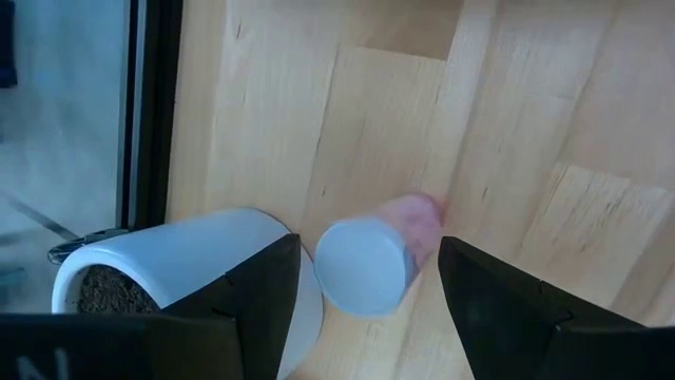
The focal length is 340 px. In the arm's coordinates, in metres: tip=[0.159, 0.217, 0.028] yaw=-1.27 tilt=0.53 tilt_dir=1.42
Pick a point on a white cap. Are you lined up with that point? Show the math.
White cap: at (364, 264)
Where the gripper would land: (372, 252)
Gap right in the image ≈ 0.005 m, ignoring height (the point only appears left of the landing spot because of the viewpoint)
Gap up in the image ≈ 0.002 m
Image right, in the arm's axes = (cos(yaw), sin(yaw)) = (cos(-1.27), sin(-1.27)) = (0.296, -0.955)
Image up, in the arm's axes = (-sin(yaw), cos(yaw)) = (0.955, 0.296)
Move = gap right × image right + gap up × image up = 0.005 × (0.296, -0.955) + 0.002 × (0.955, 0.296) = (0.003, -0.004) m
New position = tip + move = (0.159, 0.217) + (0.003, -0.004) = (0.162, 0.213) m
Length of the move = √(0.003² + (-0.004)²) = 0.005 m
Lined up (within 0.02 m)? 0.005 < 0.02, so yes
